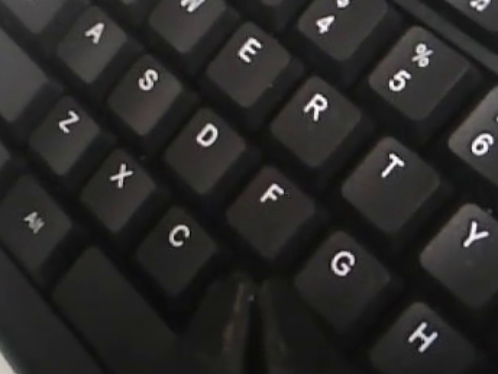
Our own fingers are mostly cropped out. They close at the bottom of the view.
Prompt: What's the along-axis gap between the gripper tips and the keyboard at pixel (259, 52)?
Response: Close to 45 mm.

